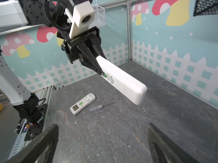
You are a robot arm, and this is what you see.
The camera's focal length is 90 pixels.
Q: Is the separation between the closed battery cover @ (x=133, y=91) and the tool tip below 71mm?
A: no
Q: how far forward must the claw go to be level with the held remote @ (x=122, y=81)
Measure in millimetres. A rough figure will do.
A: about 90mm
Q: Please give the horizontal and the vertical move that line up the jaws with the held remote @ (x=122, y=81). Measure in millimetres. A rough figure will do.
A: right: 40mm, up: 3mm
